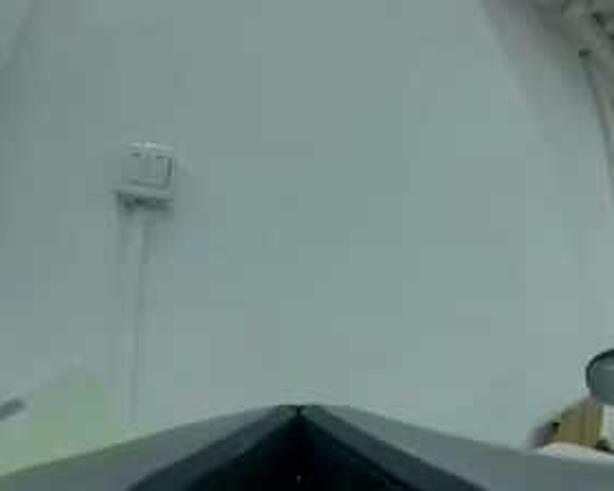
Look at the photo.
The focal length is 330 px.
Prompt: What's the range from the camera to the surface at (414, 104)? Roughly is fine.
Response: 73 centimeters from the camera.

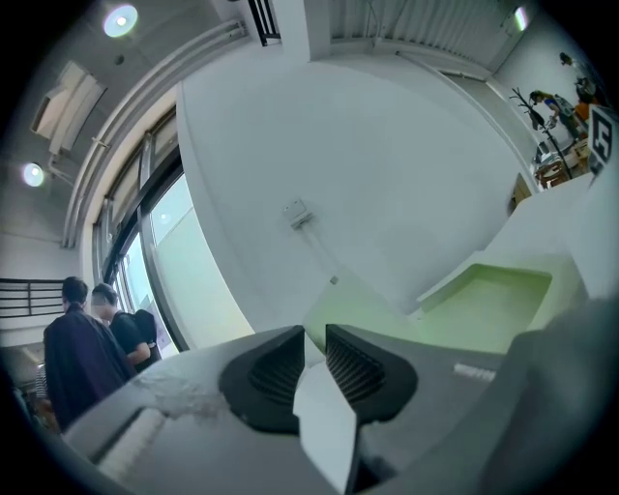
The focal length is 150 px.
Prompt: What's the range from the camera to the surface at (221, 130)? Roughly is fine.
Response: 61 centimeters from the camera.

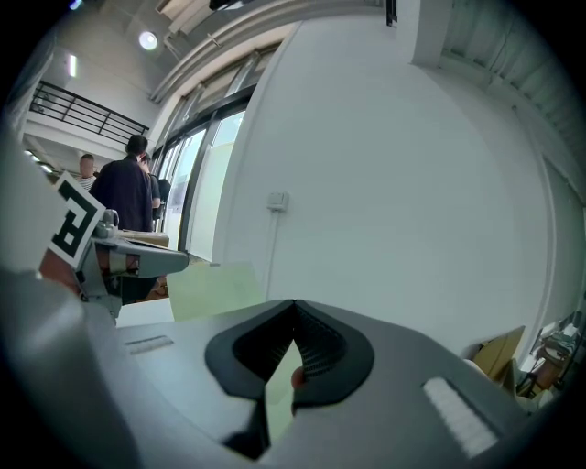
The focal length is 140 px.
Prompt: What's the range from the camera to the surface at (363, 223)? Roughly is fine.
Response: 49 centimeters from the camera.

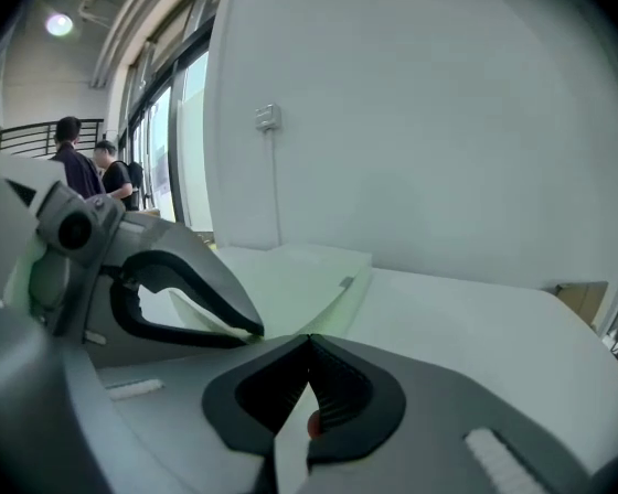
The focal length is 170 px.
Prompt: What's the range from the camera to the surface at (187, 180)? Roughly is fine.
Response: 129 centimeters from the camera.

